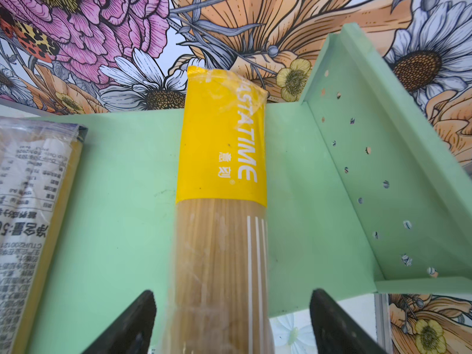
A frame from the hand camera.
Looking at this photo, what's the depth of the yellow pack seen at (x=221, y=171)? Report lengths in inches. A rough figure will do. It's 6in away.
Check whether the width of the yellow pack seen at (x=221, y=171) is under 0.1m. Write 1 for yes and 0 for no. 1
